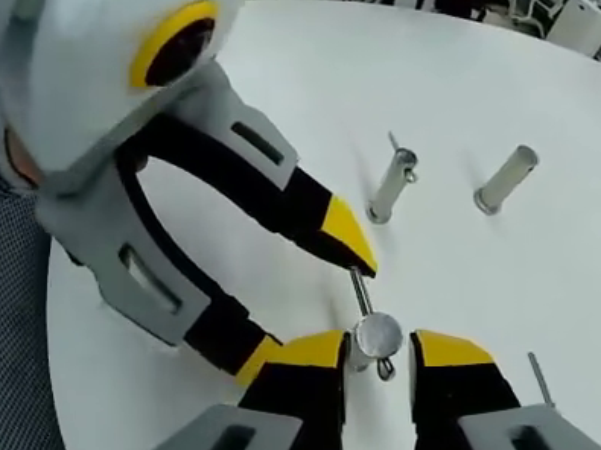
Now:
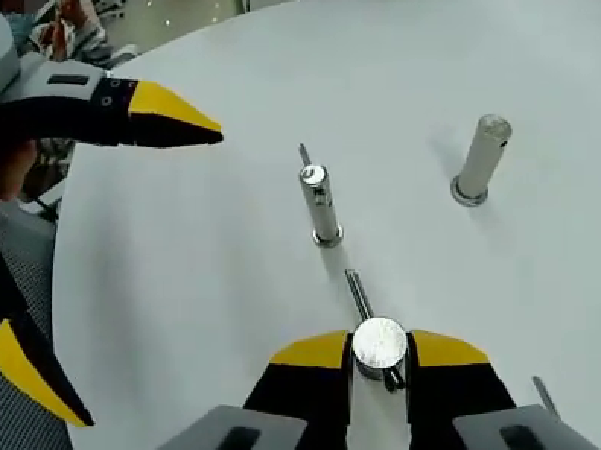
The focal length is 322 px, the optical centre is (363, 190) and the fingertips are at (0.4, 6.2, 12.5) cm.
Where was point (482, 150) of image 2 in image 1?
[512, 171]
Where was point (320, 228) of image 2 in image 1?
[378, 204]
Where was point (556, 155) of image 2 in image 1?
[550, 192]
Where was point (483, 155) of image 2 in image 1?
[510, 176]
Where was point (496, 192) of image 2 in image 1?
[507, 209]
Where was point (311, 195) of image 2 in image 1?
[398, 172]
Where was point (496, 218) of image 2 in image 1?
[505, 228]
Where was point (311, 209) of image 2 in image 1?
[387, 184]
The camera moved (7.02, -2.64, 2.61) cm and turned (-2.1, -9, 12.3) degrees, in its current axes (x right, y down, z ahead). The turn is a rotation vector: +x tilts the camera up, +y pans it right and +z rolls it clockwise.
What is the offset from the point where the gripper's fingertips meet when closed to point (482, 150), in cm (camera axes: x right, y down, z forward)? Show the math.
Match in image 1: (512, 171)
Lens distortion: too large to triangulate
Depth: about 17.3 cm
Right of the camera: about 6.8 cm
Down from the camera: about -2.3 cm
Offset = (right, down, depth) - fingertips = (6.8, -2.3, 17.3) - (0.4, 6.2, 12.5) = (6.4, -8.5, 4.8) cm
Between the fingers? no
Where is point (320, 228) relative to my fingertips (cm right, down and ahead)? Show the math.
Match in image 1: (378, 204)
Lens distortion: small
Without the rotation = (378, 204) rotated by (2.1, 9, -12.3) degrees = (431, 183)
Shift in x = 431 - 320 = 111 px
Pixels from centre = 431 - 363 = 68 px
Depth = (focal length * move right - pixels from centre * move ahead) / shift = (322 * 7.02 - 68 * 2.61) / 111 = (2260.44 - 177.48) / 111 = 2082.96 / 111 = 18.8 cm
Right of the camera = (x - centre x) * depth / focal length = (320 - 363) * 18.8 / 322 = -2.5 cm
Down from the camera = (y - centre y) * depth / focal length = (228 - 190) * 18.8 / 322 = 2.2 cm
Offset = (right, down, depth) - fingertips = (-2.5, 2.2, 18.8) - (0.4, 6.2, 12.5) = (-2.9, -4.0, 6.3) cm
Between the fingers? no
